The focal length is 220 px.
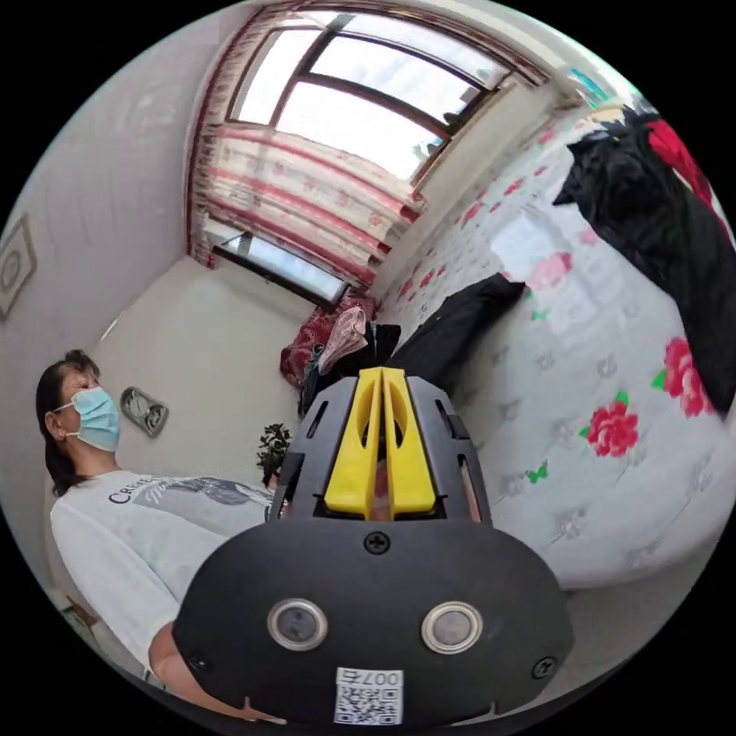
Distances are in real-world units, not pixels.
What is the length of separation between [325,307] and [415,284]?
1.148 metres

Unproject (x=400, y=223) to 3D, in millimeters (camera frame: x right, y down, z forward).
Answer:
(336, -1462, 1918)

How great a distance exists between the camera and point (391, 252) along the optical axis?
2.230 meters

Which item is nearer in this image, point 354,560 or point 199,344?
point 354,560

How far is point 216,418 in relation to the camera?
1896 millimetres

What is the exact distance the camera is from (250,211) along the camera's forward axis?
2063 millimetres

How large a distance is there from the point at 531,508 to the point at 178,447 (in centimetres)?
256.7

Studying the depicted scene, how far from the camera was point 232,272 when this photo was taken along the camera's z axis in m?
2.815

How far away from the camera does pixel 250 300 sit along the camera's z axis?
2.753 meters

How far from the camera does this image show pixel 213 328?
2330mm

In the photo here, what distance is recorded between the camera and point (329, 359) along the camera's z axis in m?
1.289

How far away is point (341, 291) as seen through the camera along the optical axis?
2.694 m

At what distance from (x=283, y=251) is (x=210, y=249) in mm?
1228

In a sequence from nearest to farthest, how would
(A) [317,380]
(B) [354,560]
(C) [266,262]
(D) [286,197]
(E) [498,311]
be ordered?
(B) [354,560], (E) [498,311], (A) [317,380], (D) [286,197], (C) [266,262]

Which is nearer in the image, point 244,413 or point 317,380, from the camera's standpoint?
point 317,380

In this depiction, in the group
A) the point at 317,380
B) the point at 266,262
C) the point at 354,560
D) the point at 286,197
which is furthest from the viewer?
the point at 266,262

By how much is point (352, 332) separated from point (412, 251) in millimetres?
1613

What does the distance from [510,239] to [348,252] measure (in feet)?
6.245

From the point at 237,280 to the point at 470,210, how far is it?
123.17 inches

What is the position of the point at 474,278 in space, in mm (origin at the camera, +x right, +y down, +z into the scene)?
(504, -425, 913)

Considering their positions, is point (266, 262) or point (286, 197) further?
point (266, 262)

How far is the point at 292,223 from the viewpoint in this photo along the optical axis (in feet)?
7.019

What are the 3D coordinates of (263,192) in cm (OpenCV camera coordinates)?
(-120.4, -205.2, 187.5)
